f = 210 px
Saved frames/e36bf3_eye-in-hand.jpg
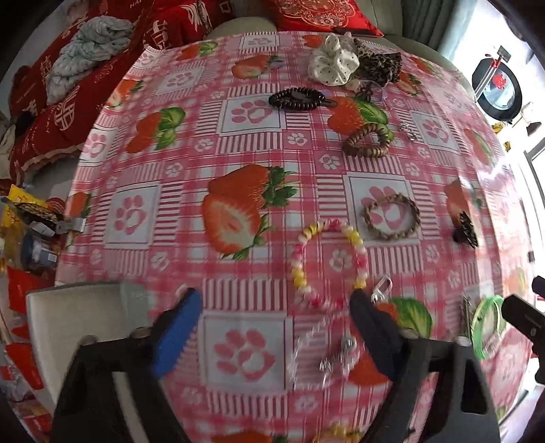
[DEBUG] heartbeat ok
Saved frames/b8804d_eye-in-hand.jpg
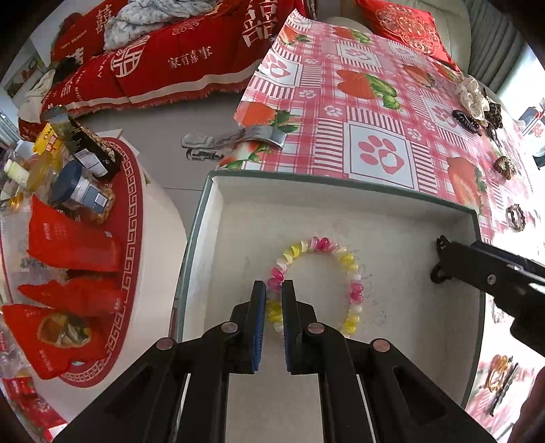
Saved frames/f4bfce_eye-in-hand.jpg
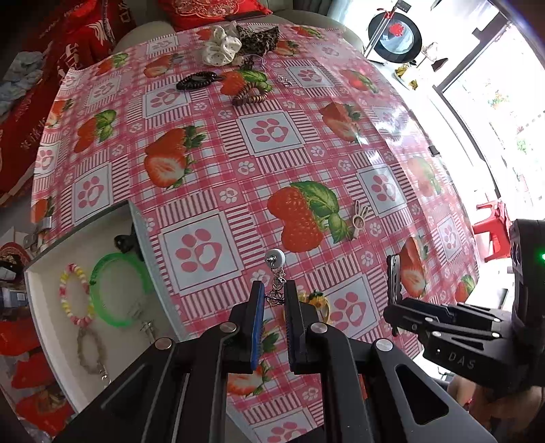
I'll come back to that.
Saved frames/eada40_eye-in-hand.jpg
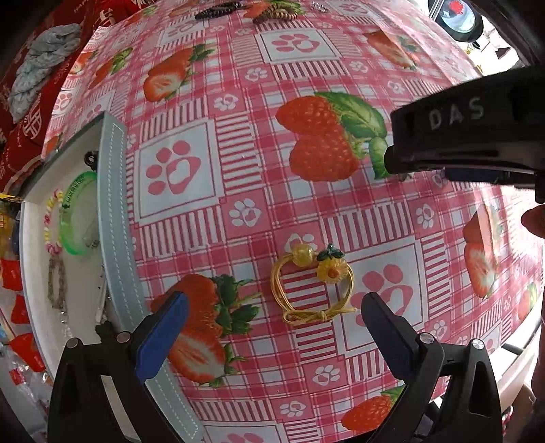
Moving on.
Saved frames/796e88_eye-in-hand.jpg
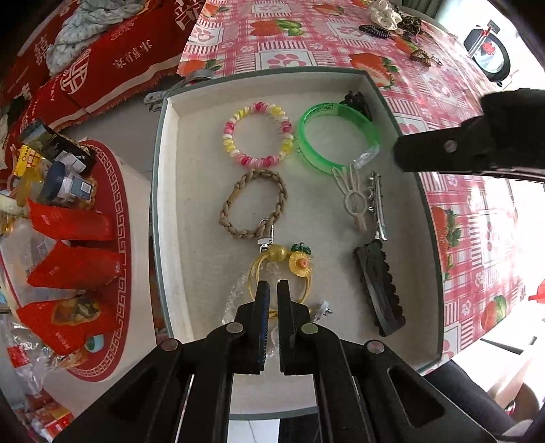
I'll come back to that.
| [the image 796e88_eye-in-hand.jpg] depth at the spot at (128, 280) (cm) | 36.0 |
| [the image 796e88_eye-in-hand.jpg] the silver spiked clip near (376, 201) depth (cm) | 16.0 |
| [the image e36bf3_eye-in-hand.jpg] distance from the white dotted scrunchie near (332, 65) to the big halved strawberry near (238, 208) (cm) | 22.7 |
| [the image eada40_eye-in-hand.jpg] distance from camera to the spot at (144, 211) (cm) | 13.5 |
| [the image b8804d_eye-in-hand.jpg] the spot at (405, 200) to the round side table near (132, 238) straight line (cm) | 44.5 |
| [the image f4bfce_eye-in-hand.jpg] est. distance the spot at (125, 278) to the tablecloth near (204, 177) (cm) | 14.1 |
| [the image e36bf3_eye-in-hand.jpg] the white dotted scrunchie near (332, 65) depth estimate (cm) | 20.3 |
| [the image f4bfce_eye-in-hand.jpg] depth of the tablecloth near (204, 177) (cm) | 22.0 |
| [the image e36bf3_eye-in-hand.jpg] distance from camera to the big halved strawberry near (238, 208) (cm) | 17.7 |
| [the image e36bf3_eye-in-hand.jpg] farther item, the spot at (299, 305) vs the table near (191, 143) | table near (191, 143) |
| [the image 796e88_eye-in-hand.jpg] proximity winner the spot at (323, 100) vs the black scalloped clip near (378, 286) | black scalloped clip near (378, 286) |
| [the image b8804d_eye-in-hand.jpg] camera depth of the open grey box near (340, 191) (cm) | 12.5 |
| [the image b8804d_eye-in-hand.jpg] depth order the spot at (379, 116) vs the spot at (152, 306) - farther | spot at (152, 306) |
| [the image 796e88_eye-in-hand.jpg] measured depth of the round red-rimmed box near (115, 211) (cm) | 38.1 |
